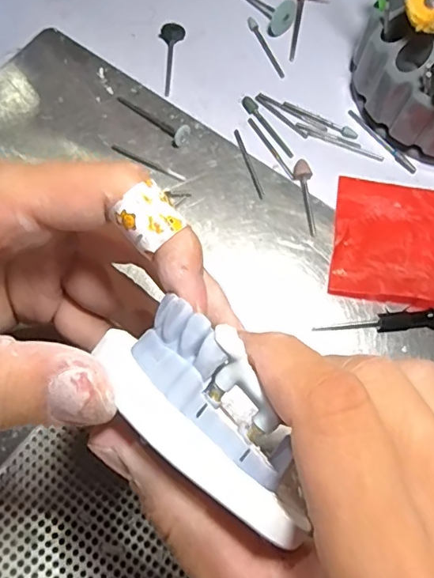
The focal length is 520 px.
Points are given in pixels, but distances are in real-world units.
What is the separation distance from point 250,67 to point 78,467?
225mm

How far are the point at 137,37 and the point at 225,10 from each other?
56 millimetres

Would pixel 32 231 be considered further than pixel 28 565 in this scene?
No

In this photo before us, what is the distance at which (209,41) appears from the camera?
0.292m

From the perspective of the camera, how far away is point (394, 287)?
9.69 inches

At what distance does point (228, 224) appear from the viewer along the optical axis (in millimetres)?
262

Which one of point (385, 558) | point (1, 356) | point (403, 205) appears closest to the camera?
point (385, 558)

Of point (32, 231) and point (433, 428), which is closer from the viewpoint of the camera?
point (433, 428)

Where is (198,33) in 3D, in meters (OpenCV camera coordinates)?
(-0.011, -0.151, 0.293)

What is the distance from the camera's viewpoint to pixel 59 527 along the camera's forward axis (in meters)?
0.215

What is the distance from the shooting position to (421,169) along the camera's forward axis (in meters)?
0.273

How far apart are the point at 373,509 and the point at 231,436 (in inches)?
1.54

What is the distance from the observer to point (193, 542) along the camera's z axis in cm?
13.7

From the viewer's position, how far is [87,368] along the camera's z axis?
5.12 inches

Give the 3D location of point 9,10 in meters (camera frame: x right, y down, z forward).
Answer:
(-0.123, -0.165, 0.295)

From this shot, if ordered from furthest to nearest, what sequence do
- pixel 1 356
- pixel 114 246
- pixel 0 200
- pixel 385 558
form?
pixel 114 246 > pixel 0 200 > pixel 1 356 > pixel 385 558

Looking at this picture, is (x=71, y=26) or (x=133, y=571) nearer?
(x=133, y=571)

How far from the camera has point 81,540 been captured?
8.46 inches

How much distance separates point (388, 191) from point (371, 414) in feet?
0.582

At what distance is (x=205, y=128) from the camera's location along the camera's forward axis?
277mm

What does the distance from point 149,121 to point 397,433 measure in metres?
0.212

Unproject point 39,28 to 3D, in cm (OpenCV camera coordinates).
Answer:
(-10.4, -15.2, 29.1)

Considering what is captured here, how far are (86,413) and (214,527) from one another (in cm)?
4.4
